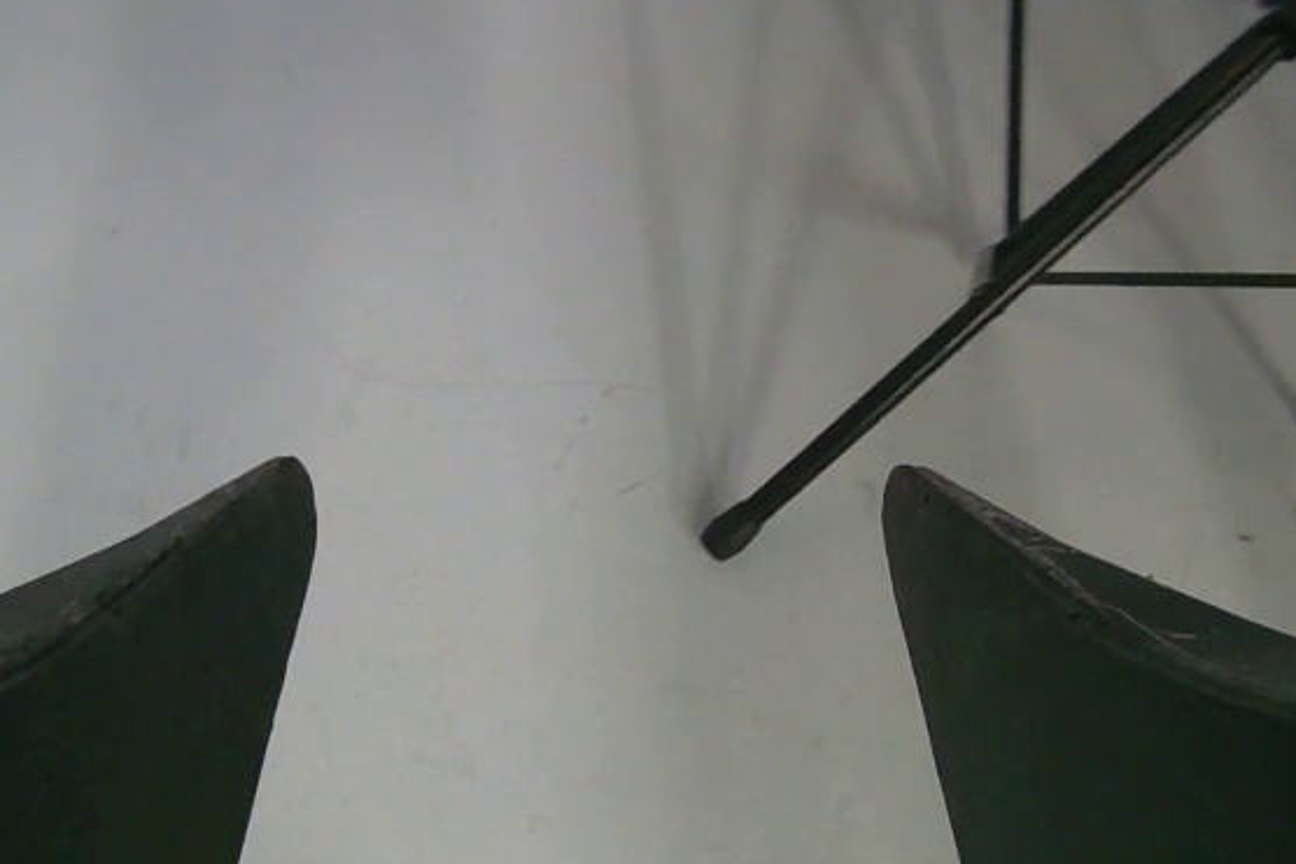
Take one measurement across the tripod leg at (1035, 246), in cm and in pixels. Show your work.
True size ≈ 30.5 cm
Endpoints: (707, 546), (1279, 25)
Size in pixels = sqrt((1279 - 707)^2 + (546 - 25)^2) = 774 px
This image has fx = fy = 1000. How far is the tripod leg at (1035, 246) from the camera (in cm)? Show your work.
Distance from the camera = focal length * true size / size in pixels = 1000 * 30.5 / 774 = 39.4 cm
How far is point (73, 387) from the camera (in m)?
0.402
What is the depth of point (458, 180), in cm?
49.9
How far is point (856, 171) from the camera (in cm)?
58.5
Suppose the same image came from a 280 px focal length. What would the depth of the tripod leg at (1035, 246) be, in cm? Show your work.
Distance from the camera = focal length * true size / size in pixels = 280 * 30.5 / 774 = 11.0 cm
